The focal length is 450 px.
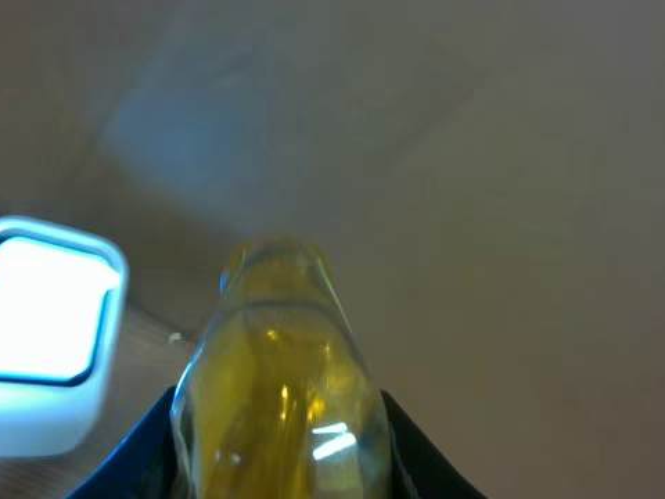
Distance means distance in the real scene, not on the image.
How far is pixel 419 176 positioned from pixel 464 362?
0.542ft

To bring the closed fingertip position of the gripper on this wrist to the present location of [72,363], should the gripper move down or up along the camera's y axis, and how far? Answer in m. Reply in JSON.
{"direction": "down", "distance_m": 0.028}

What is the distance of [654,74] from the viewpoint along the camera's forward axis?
0.216 m

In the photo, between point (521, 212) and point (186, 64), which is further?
point (521, 212)

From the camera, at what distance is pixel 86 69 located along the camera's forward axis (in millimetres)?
247

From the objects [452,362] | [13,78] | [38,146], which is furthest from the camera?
[452,362]

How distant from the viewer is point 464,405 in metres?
0.385

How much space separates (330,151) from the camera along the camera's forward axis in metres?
0.260

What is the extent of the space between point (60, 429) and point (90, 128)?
0.179 m

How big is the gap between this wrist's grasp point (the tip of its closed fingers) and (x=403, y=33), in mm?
189

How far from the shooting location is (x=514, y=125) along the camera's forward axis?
0.779 feet

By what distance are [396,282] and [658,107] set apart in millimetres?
167

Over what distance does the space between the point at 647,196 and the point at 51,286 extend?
1.063ft

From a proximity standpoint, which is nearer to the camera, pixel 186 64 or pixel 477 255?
pixel 186 64

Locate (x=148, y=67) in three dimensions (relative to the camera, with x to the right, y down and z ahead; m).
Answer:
(-0.103, -0.102, 0.242)

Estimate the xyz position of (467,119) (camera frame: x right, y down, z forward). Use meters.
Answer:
(0.069, -0.067, 0.239)

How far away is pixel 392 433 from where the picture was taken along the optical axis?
74 millimetres

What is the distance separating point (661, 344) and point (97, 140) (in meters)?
0.392

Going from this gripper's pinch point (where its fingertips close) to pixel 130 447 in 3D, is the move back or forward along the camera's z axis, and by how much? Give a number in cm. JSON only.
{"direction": "back", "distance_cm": 2.9}

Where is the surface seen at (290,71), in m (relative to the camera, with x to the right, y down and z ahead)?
(-0.023, -0.094, 0.235)

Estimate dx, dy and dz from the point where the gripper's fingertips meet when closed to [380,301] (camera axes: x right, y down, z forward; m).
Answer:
(0.042, 0.003, 0.232)

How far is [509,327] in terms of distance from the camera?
1.068 feet

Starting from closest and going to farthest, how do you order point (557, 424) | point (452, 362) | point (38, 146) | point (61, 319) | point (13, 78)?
point (61, 319), point (13, 78), point (38, 146), point (452, 362), point (557, 424)

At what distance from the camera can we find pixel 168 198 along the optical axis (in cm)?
29.5

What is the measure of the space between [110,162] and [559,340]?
1.080 feet

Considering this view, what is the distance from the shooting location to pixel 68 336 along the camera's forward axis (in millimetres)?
232
